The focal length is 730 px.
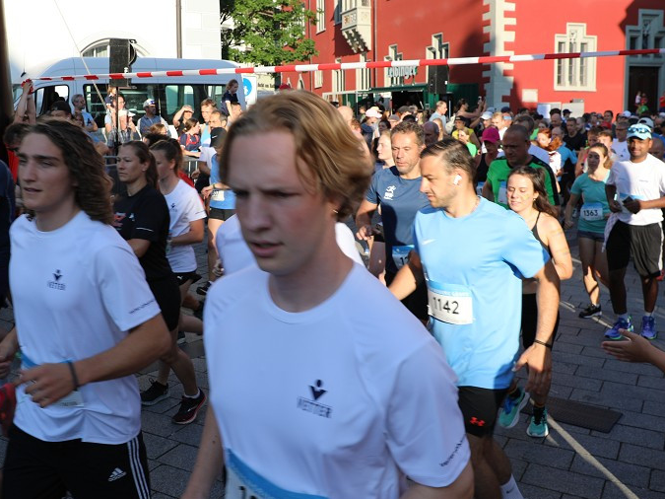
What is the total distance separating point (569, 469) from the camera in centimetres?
435

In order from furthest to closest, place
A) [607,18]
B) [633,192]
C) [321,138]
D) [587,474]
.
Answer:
[607,18] → [633,192] → [587,474] → [321,138]

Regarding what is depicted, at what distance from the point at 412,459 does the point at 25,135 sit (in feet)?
6.63

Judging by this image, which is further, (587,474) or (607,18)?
(607,18)

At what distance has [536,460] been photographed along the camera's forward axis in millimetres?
4468

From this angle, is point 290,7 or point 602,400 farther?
point 290,7

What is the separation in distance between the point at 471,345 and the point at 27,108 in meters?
7.10

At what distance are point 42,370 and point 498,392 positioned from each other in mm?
2021

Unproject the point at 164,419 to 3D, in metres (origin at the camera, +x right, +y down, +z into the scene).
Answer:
(-1.15, 1.15, 4.90)

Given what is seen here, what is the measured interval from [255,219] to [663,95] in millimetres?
33727

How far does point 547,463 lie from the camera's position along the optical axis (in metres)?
4.42

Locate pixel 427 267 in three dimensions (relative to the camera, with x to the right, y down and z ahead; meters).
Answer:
(0.45, 0.09, 3.56)

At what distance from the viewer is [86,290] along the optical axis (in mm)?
2535

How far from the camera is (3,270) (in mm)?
5083

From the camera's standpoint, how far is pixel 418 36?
3528 centimetres

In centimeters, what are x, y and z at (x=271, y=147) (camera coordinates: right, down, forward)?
(-13, -21, 148)

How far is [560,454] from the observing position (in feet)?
15.0

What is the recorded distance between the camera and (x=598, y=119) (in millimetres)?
21189

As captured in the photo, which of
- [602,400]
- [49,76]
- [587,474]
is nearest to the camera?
[587,474]

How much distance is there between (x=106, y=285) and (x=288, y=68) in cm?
1201

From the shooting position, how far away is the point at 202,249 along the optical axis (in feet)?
37.6

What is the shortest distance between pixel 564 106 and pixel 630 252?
78.1ft

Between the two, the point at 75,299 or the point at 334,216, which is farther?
the point at 75,299
